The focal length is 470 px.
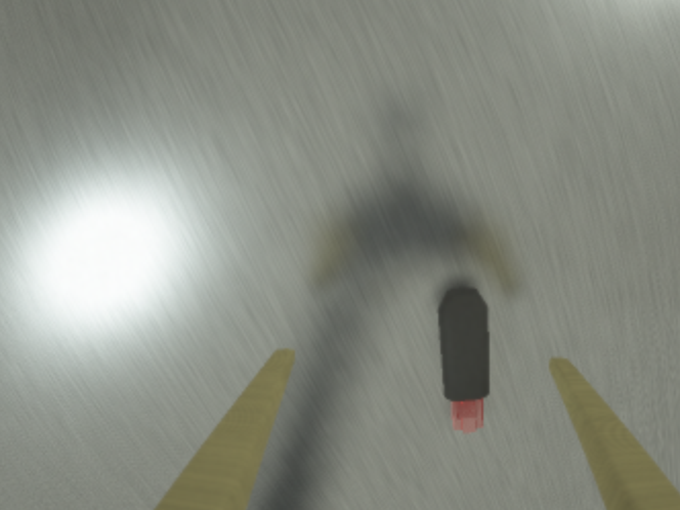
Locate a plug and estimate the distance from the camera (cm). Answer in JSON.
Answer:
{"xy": [465, 355], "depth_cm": 15.3}

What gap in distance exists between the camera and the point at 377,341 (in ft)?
0.55

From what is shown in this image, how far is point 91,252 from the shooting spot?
171mm

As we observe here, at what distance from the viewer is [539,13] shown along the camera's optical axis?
129mm

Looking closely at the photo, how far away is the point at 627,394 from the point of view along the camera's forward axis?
16.2 centimetres

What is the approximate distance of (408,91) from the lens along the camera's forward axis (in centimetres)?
14.2

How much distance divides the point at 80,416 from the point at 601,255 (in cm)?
24.0

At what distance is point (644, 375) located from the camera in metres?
0.16

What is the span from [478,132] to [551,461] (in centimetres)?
14.2

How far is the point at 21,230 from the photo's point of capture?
17.2 cm

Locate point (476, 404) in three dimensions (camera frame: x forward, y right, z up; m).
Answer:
(0.160, 0.050, -0.054)

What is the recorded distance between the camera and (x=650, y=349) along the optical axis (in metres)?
0.15

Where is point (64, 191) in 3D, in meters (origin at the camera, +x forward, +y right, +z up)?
(0.165, -0.110, 0.028)
